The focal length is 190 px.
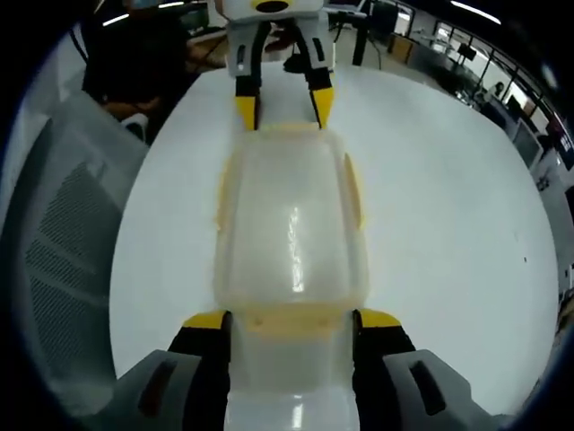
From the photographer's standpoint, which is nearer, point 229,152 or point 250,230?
point 250,230

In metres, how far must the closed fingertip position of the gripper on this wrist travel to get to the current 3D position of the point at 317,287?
0.011

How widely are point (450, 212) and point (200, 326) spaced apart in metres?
0.245

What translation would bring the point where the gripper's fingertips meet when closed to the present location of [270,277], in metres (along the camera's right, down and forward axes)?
(-0.025, -0.014, 0.003)

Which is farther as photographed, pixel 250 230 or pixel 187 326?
pixel 250 230

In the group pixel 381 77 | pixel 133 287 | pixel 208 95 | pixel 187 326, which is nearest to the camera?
pixel 187 326

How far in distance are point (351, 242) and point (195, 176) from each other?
0.159 meters

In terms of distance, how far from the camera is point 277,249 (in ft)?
0.458

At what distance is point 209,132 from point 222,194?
10.4 cm

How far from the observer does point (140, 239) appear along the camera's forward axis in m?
0.144

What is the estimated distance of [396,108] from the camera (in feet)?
0.784

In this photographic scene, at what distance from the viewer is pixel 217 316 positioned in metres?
0.092

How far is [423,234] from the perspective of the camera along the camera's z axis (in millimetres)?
145

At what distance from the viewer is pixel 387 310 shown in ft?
0.391

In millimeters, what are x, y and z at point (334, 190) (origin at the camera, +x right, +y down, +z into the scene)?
(39, -26, 163)

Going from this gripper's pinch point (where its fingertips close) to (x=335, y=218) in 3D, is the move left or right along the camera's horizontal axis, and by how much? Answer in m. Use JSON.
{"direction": "right", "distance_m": 0.026}

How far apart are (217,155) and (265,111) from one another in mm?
92

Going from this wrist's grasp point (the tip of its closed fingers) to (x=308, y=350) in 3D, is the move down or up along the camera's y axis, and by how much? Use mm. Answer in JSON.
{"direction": "down", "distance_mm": 35}

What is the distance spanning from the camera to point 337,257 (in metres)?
0.138

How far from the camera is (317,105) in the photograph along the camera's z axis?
0.532 ft

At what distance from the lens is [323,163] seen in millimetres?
176

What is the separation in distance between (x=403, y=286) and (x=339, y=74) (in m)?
0.379

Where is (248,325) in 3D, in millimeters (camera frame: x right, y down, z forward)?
(-29, 73, 116)

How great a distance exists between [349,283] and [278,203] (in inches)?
3.33

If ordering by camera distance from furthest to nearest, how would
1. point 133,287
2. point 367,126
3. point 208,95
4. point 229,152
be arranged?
point 208,95 > point 367,126 > point 229,152 > point 133,287

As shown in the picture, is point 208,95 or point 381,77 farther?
point 381,77

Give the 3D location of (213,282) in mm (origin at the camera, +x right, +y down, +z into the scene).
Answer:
(-58, 47, 130)
